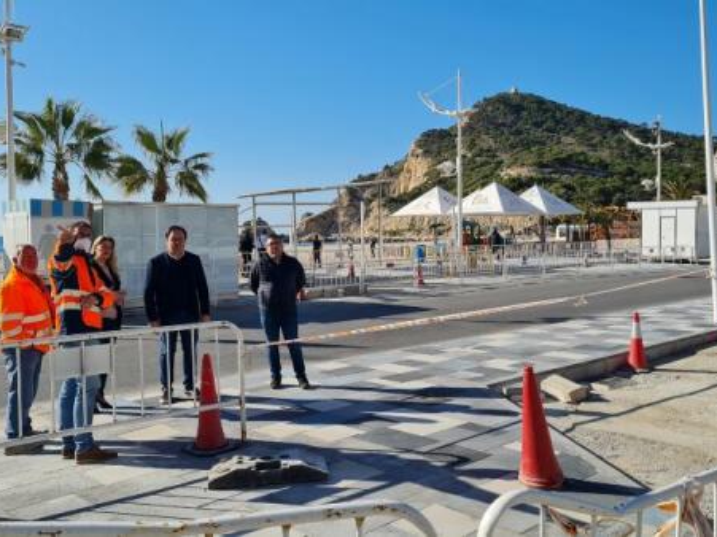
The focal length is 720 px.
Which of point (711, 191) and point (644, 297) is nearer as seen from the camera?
point (711, 191)

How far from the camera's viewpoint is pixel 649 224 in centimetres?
3262

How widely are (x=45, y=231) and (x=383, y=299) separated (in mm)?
8019

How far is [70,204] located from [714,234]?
12348mm

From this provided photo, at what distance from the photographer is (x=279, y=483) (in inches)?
195

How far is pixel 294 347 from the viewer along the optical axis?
7.94 metres

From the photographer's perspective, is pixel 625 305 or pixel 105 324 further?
pixel 625 305

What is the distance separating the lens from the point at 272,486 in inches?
194

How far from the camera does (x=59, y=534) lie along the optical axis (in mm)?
2151

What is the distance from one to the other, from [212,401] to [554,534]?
9.38 feet

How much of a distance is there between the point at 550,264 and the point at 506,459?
25.6 metres

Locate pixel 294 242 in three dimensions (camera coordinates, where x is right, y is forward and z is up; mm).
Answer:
(-1592, 18079, 656)

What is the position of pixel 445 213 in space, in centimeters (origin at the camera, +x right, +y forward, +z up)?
(358, 2943, 224)

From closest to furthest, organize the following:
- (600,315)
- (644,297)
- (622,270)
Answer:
(600,315), (644,297), (622,270)

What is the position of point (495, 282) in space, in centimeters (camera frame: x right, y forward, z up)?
(441, 2319, -44)

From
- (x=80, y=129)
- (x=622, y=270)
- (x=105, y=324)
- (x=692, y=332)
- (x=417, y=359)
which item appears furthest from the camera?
(x=622, y=270)

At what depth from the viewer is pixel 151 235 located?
1603cm

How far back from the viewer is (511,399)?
777 cm

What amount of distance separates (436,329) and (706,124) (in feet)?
18.3

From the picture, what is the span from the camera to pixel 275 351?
7.94 m

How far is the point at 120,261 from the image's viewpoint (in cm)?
1559

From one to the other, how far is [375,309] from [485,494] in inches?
451
